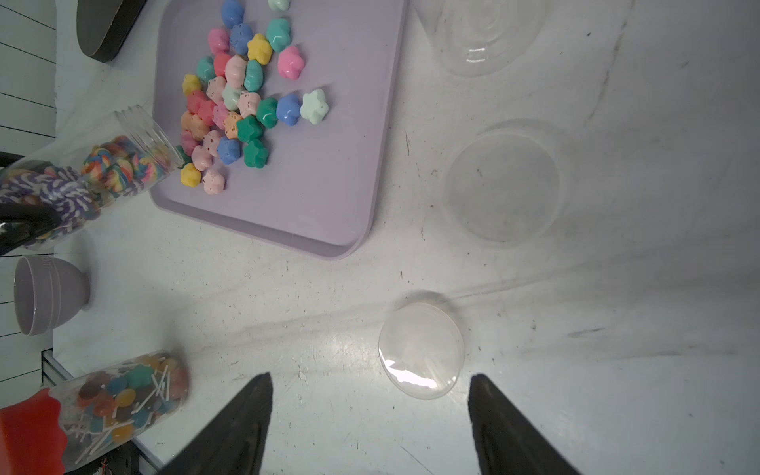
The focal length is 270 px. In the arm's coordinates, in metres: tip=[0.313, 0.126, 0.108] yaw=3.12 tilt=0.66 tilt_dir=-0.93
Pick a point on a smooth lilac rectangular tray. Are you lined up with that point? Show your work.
Smooth lilac rectangular tray: at (302, 203)
Spot straight below the gripper: (428, 326)
Gap right in the picture ≈ -0.110 m
Gap up in the picture ≈ 0.083 m
Picture right, in the arm's axes = (cos(yaw), sin(yaw)) = (cos(3.12), sin(3.12)) = (-1.000, 0.022)
Picture up, in the arm's axes = (-sin(yaw), cos(yaw)) = (-0.022, -1.000)
Move = gap right · picture right + gap up · picture up = -0.110 · (-1.000, 0.022) + 0.083 · (-0.022, -1.000) = (0.108, -0.085) m
Target = tip + move = (0.313, 0.126) + (0.108, -0.085) = (0.421, 0.041) m
Distance to move = √(0.108² + (-0.085)²) = 0.137 m
Lined up (within 0.02 m)? 0.137 ≥ 0.02, so no
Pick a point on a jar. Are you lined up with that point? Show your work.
Jar: at (80, 418)
Spot straight below the gripper: (428, 326)
Gap right in the picture ≈ -0.297 m
Gap up in the picture ≈ -0.096 m
Picture right, in the arm's axes = (cos(yaw), sin(yaw)) = (cos(3.12), sin(3.12)) = (-1.000, 0.022)
Picture up, in the arm's axes = (-sin(yaw), cos(yaw)) = (-0.022, -1.000)
Move = gap right · picture right + gap up · picture up = -0.297 · (-1.000, 0.022) + (-0.096) · (-0.022, -1.000) = (0.299, 0.089) m
Target = tip + move = (0.313, 0.126) + (0.299, 0.089) = (0.612, 0.215) m
Distance to move = √(0.299² + 0.089²) = 0.312 m
Lined up (within 0.02 m)? 0.312 ≥ 0.02, so no
